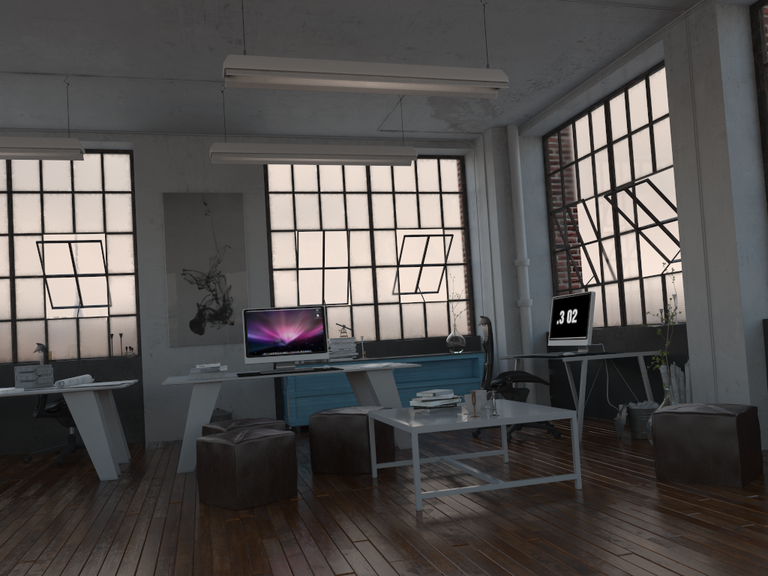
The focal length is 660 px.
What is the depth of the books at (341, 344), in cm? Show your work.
Endpoints: (328, 344), (355, 344)
True size: about 31.1 cm
Apparent size = 355 - 328 = 27 px
Distance = focal length * true size / apparent size = 660 * 31.1 / 27 = 760.2 cm
